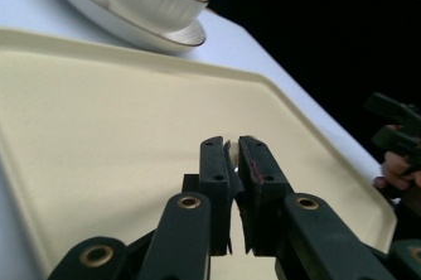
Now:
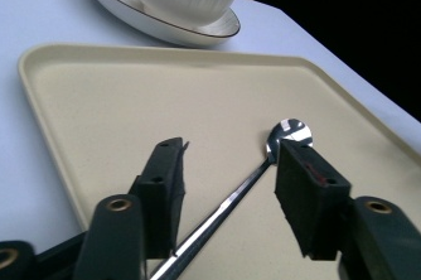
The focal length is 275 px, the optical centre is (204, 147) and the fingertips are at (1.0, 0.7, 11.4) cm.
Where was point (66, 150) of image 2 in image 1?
[12, 146]
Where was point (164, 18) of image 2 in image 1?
[131, 19]
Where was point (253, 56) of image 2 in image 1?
[217, 67]
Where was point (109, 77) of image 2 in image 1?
[66, 71]
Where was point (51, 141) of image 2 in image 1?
out of view
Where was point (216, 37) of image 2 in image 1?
[181, 44]
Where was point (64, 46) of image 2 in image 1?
[16, 32]
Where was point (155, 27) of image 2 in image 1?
[120, 26]
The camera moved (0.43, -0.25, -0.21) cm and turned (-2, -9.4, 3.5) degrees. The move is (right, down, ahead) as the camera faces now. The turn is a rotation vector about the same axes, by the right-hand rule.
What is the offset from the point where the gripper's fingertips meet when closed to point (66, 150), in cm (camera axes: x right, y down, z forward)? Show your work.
Match in image 1: (12, 146)
Lens distortion: small
Without the rotation = (12, 146) rotated by (2, 9.4, -3.5) degrees = (73, 146)
Disparity in x = 73 - 66 = 7 px, too small to triangulate
Depth ≈ 14.9 cm
Right of the camera = (x - centre x) · depth / focal length = (66 - 204) · 14.9 / 275 = -7.5 cm
Down from the camera = (y - centre y) · depth / focal length = (150 - 147) · 14.9 / 275 = 0.2 cm
Offset = (right, down, depth) - fingertips = (-7.5, 0.2, 14.9) - (1.0, 0.7, 11.4) = (-8.5, -0.5, 3.5) cm
Between the fingers? no
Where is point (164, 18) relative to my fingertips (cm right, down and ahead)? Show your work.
Match in image 1: (131, 19)
Lens distortion: small
Without the rotation = (131, 19) rotated by (2, 9.4, -3.5) degrees = (169, 15)
Disparity in x = 169 - 164 = 5 px, too small to triangulate
Depth ≈ 26.6 cm
Right of the camera = (x - centre x) · depth / focal length = (164 - 204) · 26.6 / 275 = -3.9 cm
Down from the camera = (y - centre y) · depth / focal length = (18 - 147) · 26.6 / 275 = -12.5 cm
Offset = (right, down, depth) - fingertips = (-3.9, -12.5, 26.6) - (1.0, 0.7, 11.4) = (-4.9, -13.2, 15.2) cm
Between the fingers? no
